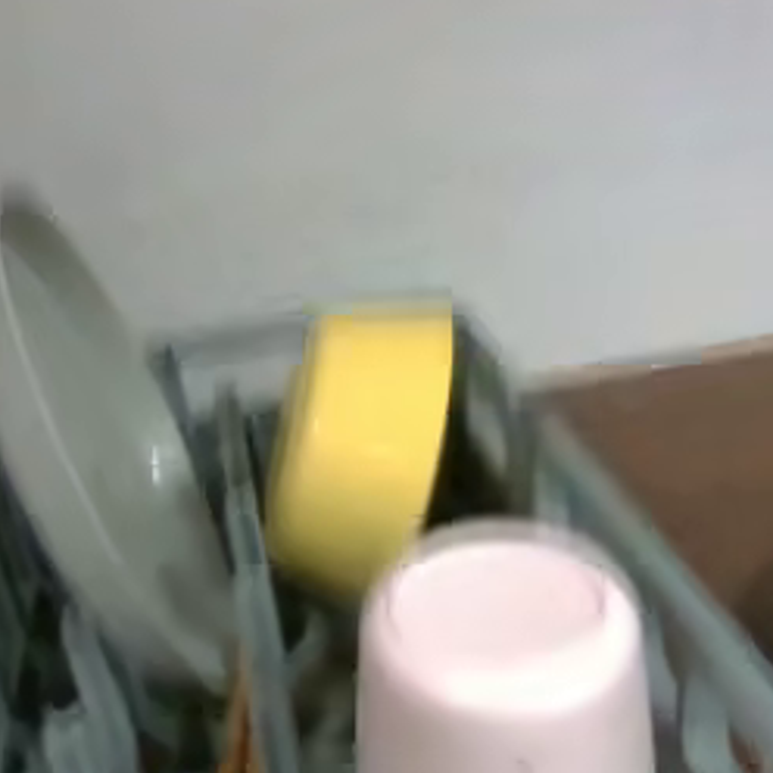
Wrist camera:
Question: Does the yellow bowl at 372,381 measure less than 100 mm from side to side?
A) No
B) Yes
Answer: B) Yes

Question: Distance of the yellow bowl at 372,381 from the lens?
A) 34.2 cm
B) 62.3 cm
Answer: A) 34.2 cm

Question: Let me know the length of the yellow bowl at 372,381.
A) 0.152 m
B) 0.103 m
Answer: B) 0.103 m

